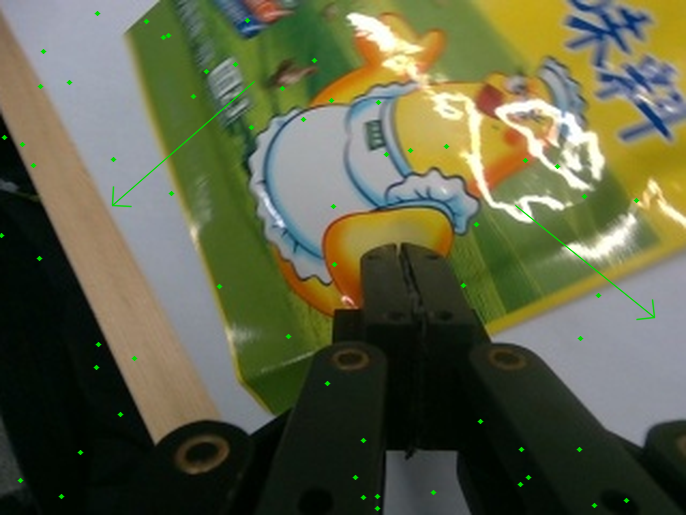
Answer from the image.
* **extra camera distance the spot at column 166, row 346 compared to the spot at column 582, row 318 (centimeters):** 2.8
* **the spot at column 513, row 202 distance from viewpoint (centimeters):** 12.6
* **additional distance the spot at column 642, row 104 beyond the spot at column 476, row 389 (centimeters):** 5.3
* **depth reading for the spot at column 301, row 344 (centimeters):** 13.6
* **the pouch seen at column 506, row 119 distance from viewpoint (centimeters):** 13.0
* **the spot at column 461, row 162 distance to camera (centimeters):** 13.1
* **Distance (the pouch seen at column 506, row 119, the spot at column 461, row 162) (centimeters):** 1.8
